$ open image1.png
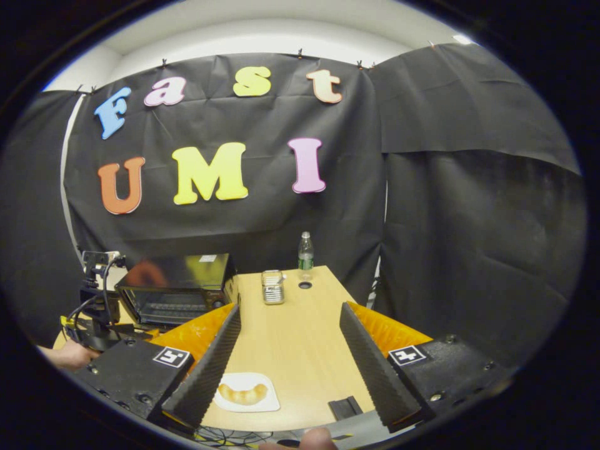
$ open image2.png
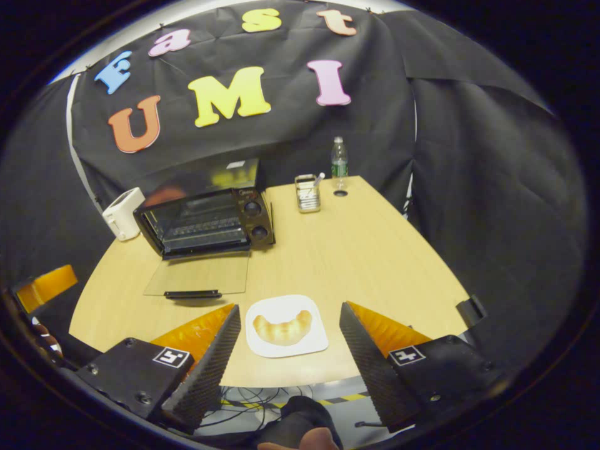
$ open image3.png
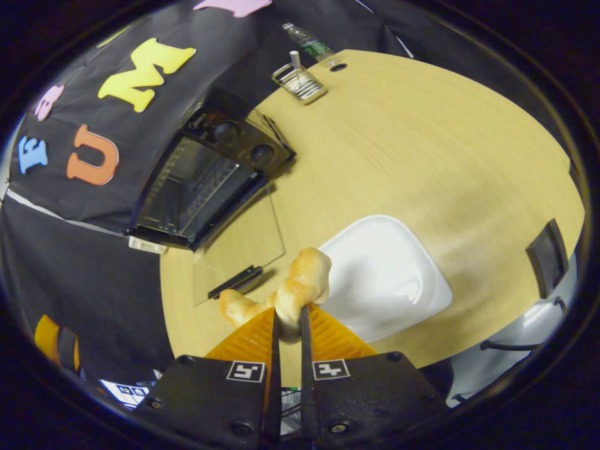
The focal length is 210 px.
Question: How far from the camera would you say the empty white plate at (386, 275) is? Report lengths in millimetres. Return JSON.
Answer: {"result_mm": 202}

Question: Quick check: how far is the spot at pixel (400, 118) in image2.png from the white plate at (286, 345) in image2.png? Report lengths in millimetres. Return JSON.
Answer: {"result_mm": 1153}

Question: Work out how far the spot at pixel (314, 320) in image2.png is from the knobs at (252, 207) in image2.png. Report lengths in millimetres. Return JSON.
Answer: {"result_mm": 306}

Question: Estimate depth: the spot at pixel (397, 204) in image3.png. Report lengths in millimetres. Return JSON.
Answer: {"result_mm": 219}

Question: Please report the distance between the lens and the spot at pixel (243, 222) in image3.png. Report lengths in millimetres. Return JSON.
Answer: {"result_mm": 387}

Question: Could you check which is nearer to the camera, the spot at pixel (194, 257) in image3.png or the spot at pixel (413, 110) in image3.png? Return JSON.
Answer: {"result": "spot at pixel (413, 110) in image3.png"}

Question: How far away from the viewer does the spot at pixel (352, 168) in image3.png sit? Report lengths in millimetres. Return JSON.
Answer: {"result_mm": 274}

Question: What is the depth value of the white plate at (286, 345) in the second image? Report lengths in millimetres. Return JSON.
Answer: {"result_mm": 282}

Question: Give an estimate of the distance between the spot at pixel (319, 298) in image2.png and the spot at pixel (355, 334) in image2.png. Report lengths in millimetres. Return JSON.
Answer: {"result_mm": 283}

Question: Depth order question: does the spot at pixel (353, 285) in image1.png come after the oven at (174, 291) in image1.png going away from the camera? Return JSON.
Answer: {"result": true}

